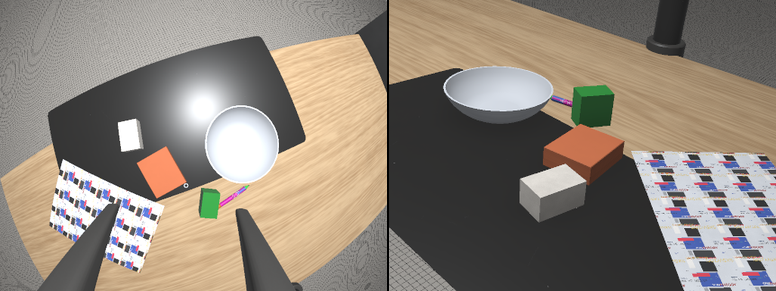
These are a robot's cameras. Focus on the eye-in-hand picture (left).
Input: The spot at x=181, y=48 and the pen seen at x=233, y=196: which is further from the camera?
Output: spot at x=181, y=48
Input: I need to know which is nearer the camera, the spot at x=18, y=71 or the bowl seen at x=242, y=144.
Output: bowl seen at x=242, y=144
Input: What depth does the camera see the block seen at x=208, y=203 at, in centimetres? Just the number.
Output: 37.5
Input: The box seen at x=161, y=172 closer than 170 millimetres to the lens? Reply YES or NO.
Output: NO
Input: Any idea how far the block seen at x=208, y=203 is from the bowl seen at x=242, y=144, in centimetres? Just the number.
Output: 15.9
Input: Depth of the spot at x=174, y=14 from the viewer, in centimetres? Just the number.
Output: 113.5
